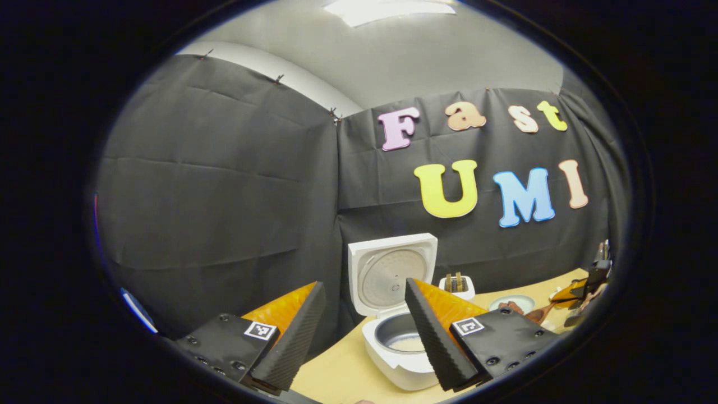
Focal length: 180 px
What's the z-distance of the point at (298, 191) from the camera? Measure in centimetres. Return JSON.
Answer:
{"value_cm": 94.7}
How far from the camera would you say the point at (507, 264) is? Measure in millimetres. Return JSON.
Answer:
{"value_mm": 624}
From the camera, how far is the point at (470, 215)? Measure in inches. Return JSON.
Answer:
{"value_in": 30.6}
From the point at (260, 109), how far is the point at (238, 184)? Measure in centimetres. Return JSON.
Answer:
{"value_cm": 49.9}
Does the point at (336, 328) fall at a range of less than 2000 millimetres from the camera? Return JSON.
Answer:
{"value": true}
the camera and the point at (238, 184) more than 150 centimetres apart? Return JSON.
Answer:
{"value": false}
